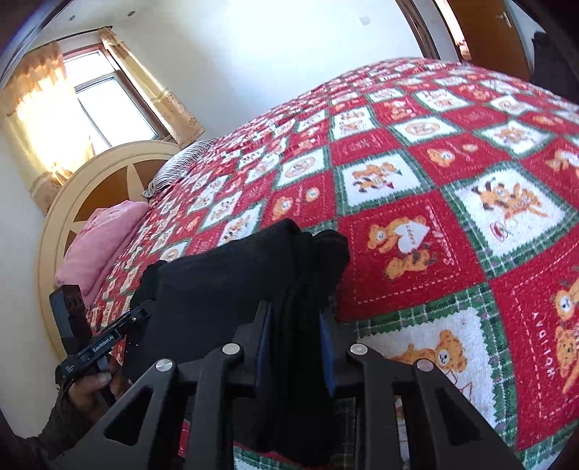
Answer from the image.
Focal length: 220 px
Distance between the pink pillow located at (105, 242) and the spot at pixel (437, 95) please
A rough figure will do.

115 cm.

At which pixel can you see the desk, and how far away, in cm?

Not visible.

Depth to the spot at pixel (442, 248), please. A rough figure will do.

12 cm.

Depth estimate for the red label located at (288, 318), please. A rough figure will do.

Can't see any red label.

Could you estimate how far the spot at pixel (450, 284) is from the camera? A rough figure will do.

10 cm.

